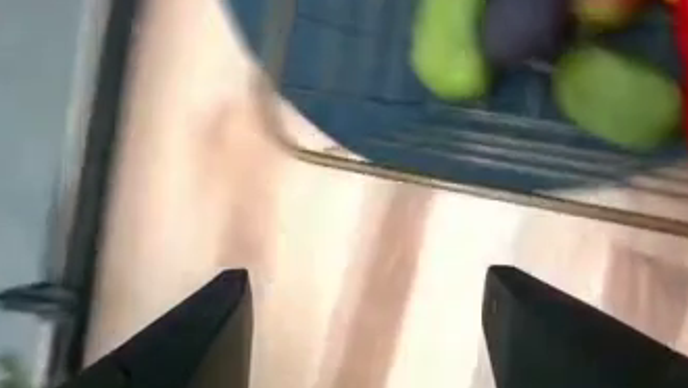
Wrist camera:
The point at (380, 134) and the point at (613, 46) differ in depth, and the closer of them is the point at (613, 46).
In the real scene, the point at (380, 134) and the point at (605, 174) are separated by 4.7 inches, point to point.
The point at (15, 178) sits 66.3 inches from the camera.
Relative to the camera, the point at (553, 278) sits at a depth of 13.9 inches.
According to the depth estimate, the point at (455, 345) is 14.8 inches from the camera.
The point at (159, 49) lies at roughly 17.5 inches from the camera.
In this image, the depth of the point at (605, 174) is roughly 13.3 inches.
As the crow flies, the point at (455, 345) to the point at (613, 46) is 6.8 inches.
